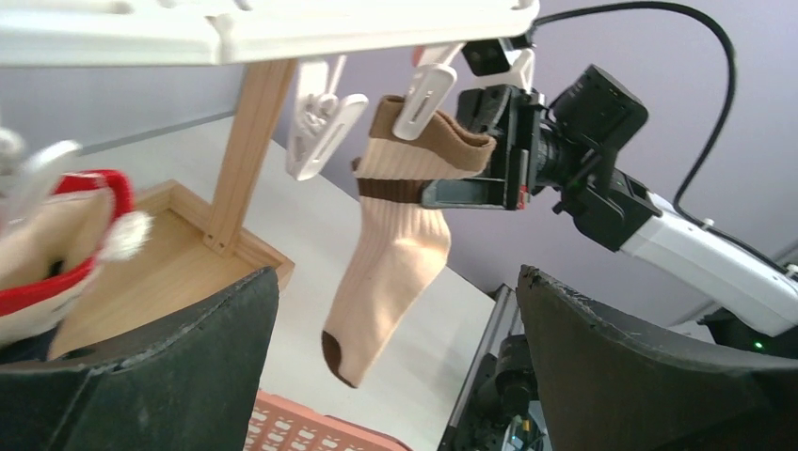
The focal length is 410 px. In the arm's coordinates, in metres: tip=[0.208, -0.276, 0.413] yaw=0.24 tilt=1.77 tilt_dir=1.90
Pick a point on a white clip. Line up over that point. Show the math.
White clip: pixel (325, 113)
Going straight down, the gripper lands: below the picture
Error right in the picture ≈ -0.044 m
Error up in the picture ≈ 0.056 m
Picture right, in the arm's axes = (cos(yaw), sin(yaw)) = (cos(0.24), sin(0.24)) = (0.971, 0.238)
Picture up, in the arm's axes = (-sin(yaw), cos(yaw)) = (-0.238, 0.971)
Move = error right × picture right + error up × picture up = -0.044 × (0.971, 0.238) + 0.056 × (-0.238, 0.971) = (-0.056, 0.044) m
Target = tip + move = (0.208, -0.276) + (-0.056, 0.044) = (0.152, -0.232) m
Length of the move = √((-0.056)² + 0.044²) = 0.071 m
Lined up to begin with (within 0.02 m)? 0.071 ≥ 0.02, so no
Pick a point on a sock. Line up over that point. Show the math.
Sock: pixel (397, 263)
Going straight down, the gripper lands: below the picture
Error right in the picture ≈ 0.042 m
Error up in the picture ≈ 0.116 m
Picture right, in the arm's axes = (cos(yaw), sin(yaw)) = (cos(0.24), sin(0.24)) = (0.971, 0.238)
Picture up, in the arm's axes = (-sin(yaw), cos(yaw)) = (-0.238, 0.971)
Move = error right × picture right + error up × picture up = 0.042 × (0.971, 0.238) + 0.116 × (-0.238, 0.971) = (0.013, 0.123) m
Target = tip + move = (0.208, -0.276) + (0.013, 0.123) = (0.221, -0.153) m
Length of the move = √(0.013² + 0.123²) = 0.124 m
Lined up to begin with (within 0.02 m)? 0.124 ≥ 0.02, so no
